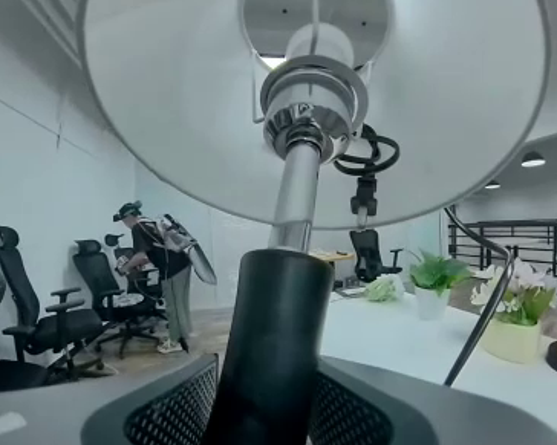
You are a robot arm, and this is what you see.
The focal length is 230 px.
(1) What's farther from the viewpoint: the surface at <429, 220> or the surface at <205, 341>?
Solution: the surface at <429, 220>
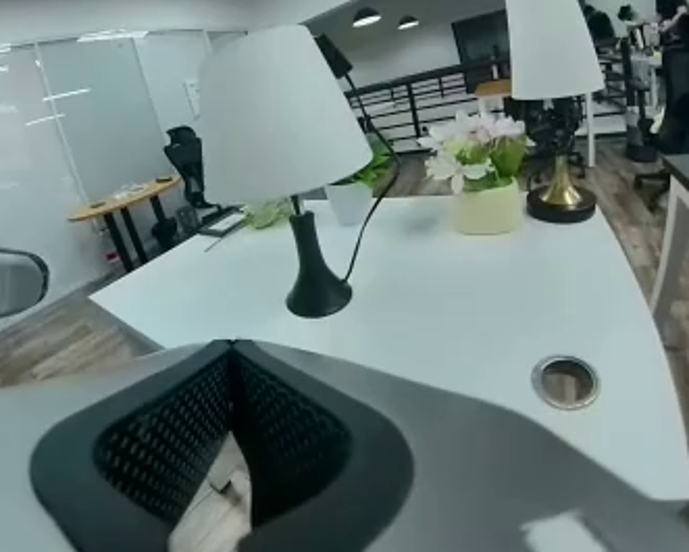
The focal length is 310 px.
(2) What's farther from the viewpoint: the surface at <465, 344> or the surface at <463, 7>?
Solution: the surface at <463, 7>
